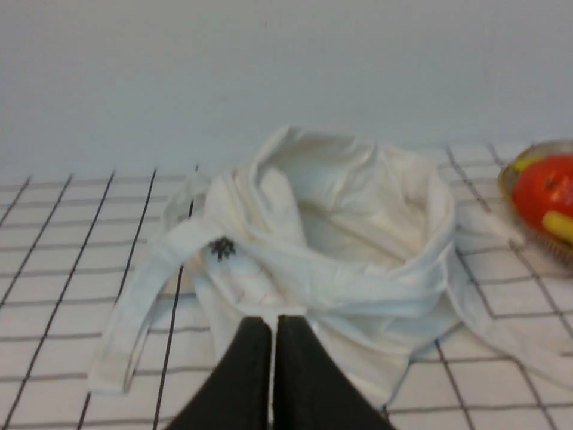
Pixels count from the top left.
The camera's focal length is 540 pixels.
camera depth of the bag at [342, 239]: 501 millimetres
